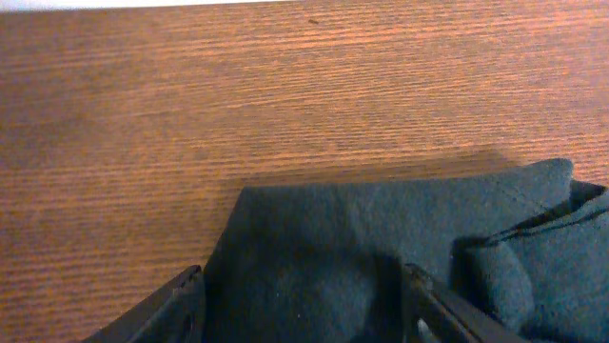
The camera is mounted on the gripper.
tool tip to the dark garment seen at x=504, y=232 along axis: 1.0 cm
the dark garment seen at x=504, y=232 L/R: right
